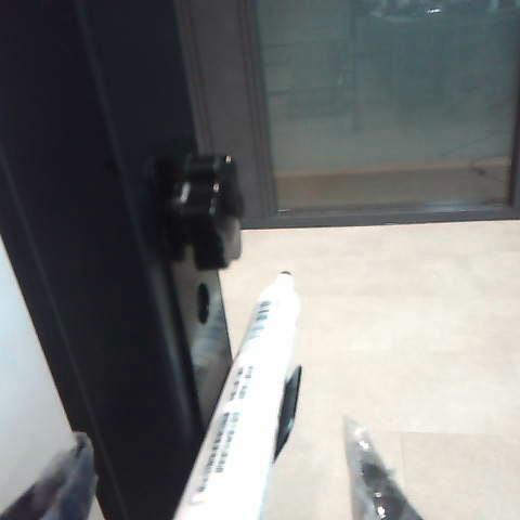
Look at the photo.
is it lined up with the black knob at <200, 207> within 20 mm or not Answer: No
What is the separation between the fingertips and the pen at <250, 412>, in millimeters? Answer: 12 mm
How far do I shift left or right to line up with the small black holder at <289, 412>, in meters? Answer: Right 0.014 m
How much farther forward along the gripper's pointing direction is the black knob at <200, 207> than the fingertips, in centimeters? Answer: 1.6 cm
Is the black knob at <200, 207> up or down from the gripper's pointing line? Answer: Up
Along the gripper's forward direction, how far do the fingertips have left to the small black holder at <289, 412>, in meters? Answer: 0.015 m
